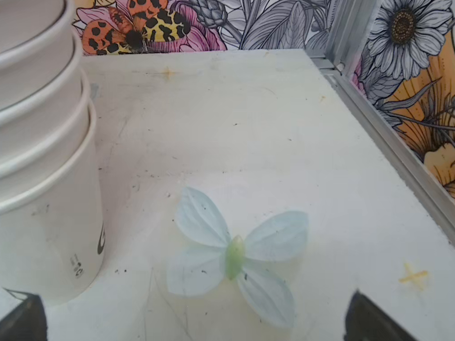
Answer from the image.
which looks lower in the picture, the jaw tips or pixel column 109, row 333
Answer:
pixel column 109, row 333
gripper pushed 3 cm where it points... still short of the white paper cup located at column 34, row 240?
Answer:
yes
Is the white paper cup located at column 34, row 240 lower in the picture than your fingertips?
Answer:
no
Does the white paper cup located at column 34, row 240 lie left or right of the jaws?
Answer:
left
